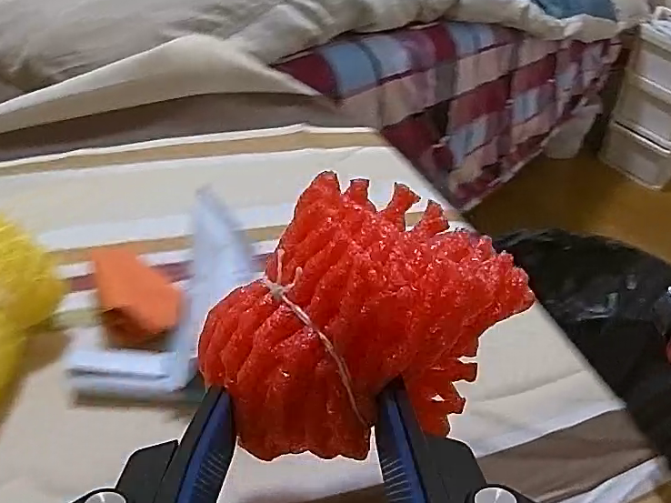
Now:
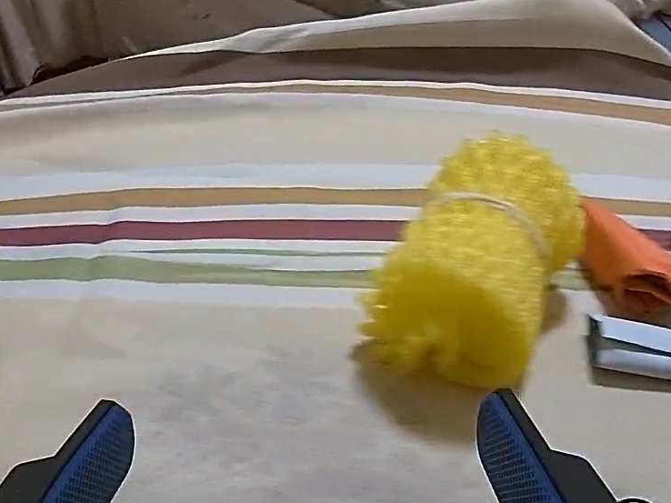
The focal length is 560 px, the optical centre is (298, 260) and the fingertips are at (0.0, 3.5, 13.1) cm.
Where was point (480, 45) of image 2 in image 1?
[94, 113]
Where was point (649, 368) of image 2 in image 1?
[111, 390]
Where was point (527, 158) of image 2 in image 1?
out of view
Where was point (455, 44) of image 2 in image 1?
[73, 115]
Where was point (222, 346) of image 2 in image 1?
out of view
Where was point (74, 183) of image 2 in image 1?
out of view
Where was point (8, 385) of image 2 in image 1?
out of view
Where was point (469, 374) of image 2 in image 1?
out of view
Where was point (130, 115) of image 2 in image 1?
out of view
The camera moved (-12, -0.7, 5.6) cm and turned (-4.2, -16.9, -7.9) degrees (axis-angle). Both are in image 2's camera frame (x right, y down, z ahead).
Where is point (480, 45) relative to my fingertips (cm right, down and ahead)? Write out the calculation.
Match in image 1: (94, 113)
Lens distortion: too large to triangulate
Depth by eye ≈ 29.5 cm
Right of the camera ≈ 10.5 cm
Down from the camera ≈ -12.4 cm
Offset = (right, down, depth) - fingertips = (10.5, -12.4, 29.5) - (0.0, 3.5, 13.1) = (10.5, -15.9, 16.4) cm
Is that point where the fingertips would close? no
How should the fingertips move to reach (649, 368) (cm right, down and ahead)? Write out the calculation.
Match in image 1: (111, 390)
Lens distortion: too large to triangulate
Depth by eye ≈ 14.9 cm
Right of the camera ≈ 11.1 cm
Down from the camera ≈ 3.4 cm
Offset = (right, down, depth) - fingertips = (11.1, 3.4, 14.9) - (0.0, 3.5, 13.1) = (11.1, -0.1, 1.8) cm
Is that point where the fingertips would close? no
